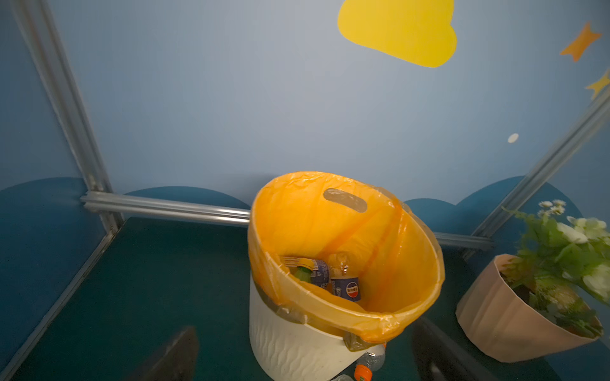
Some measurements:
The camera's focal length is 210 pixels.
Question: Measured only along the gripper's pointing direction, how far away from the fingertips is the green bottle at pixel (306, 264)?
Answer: 274 mm.

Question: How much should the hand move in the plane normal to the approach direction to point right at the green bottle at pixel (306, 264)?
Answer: 16 mm right, 195 mm down.

